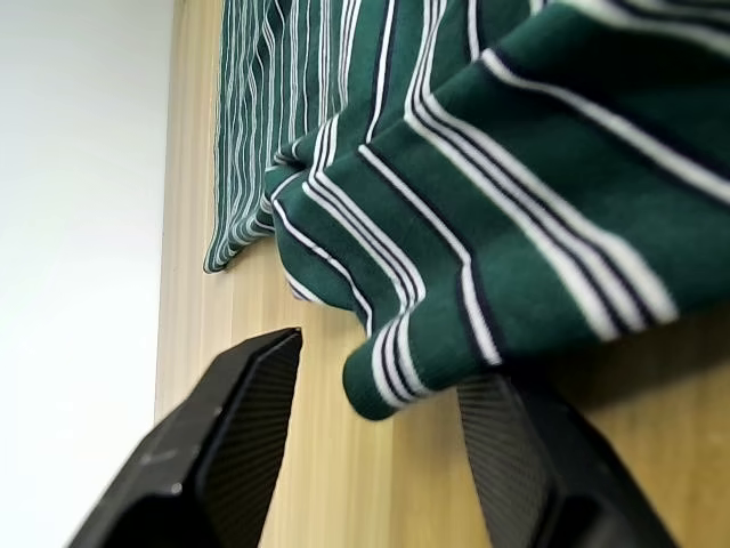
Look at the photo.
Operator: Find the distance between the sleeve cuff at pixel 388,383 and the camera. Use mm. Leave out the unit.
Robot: 85
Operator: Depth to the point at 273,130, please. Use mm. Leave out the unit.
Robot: 218
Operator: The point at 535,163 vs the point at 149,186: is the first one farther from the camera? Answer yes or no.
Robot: no
